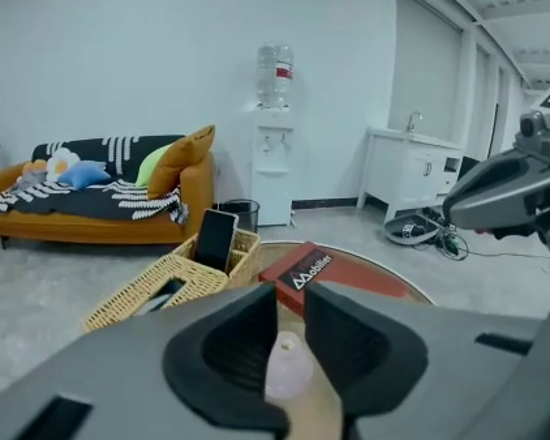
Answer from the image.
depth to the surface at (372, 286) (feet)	1.2
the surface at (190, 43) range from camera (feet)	3.4
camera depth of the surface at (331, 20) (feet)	3.6
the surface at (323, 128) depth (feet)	5.0
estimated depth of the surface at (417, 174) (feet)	4.5
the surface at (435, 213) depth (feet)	4.6
